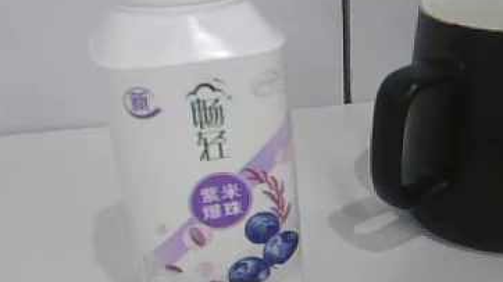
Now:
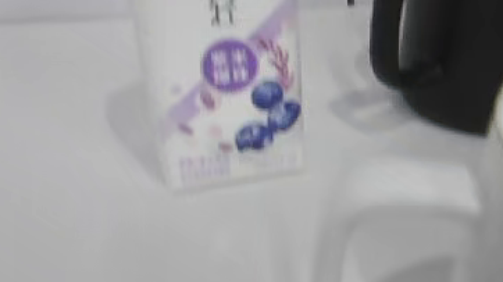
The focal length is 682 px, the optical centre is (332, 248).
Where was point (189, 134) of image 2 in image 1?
[178, 273]
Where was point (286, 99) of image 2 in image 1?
[283, 229]
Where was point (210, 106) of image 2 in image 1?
[200, 243]
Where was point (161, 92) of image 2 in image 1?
[146, 231]
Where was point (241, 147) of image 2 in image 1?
out of view
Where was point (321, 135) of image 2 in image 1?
[322, 256]
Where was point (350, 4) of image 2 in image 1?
[348, 103]
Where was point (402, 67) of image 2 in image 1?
[405, 183]
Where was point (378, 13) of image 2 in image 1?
[379, 132]
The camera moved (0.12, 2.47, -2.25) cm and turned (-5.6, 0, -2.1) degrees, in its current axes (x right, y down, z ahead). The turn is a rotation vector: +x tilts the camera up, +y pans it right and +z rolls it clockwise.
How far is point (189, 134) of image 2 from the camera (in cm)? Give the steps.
Same point in image 1: (178, 273)
Lens distortion: small
Without the rotation = (178, 273) rotated by (5.6, 0, 2.1) degrees = (178, 201)
Disparity in y = 201 − 134 = 67 px
Pixels from centre = 201 − 248 = -47 px
Depth = (focal length × move down − pixels from centre × move ahead) / disparity = (682 × 2.47 − (-47) × (-2.25)) / 67 = (1684.54 − 105.75) / 67 = 1578.79 / 67 = 23.6 cm
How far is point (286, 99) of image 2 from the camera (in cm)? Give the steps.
Same point in image 1: (283, 229)
Lens distortion: small
Without the rotation = (283, 229) rotated by (5.6, 0, 2.1) degrees = (285, 160)
Disparity in y = 160 − 99 = 61 px
Pixels from centre = 160 − 248 = -88 px
Depth = (focal length × move down − pixels from centre × move ahead) / disparity = (682 × 2.47 − (-88) × (-2.25)) / 61 = (1684.54 − 198) / 61 = 1486.54 / 61 = 24.4 cm
